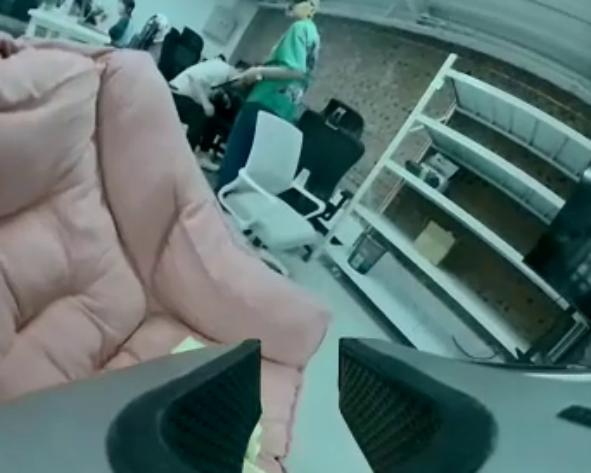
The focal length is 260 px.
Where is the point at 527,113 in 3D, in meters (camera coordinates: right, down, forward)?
(1.495, -0.758, 1.216)

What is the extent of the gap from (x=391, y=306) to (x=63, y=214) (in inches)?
76.60

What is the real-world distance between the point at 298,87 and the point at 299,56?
211 mm

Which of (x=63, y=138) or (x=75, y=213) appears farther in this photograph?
(x=75, y=213)

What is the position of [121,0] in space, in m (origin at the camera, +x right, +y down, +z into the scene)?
(-1.950, -2.548, 1.880)

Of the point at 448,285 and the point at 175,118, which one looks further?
the point at 448,285

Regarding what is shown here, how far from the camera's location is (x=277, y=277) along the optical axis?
0.553 metres

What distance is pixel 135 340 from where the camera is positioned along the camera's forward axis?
43.2 cm

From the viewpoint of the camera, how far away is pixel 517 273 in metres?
1.725

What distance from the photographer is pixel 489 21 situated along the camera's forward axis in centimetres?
168.2

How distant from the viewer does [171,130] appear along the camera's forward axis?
1.458 ft

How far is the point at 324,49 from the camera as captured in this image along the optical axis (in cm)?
300.3

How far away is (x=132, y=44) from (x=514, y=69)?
4.030 metres

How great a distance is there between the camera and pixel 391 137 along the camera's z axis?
2.423m

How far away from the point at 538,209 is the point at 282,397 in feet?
7.264

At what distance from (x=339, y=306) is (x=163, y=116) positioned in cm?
162.8

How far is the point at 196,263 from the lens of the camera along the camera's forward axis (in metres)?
0.481

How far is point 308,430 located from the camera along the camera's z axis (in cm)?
92.2

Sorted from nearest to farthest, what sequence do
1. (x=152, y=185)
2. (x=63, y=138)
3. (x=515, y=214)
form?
(x=63, y=138) < (x=152, y=185) < (x=515, y=214)

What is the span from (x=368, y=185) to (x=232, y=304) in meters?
1.681

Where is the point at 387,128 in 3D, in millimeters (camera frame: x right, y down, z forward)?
(955, -1102, 2447)

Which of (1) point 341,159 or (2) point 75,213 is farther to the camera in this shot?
(1) point 341,159

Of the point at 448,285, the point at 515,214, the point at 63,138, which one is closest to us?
the point at 63,138
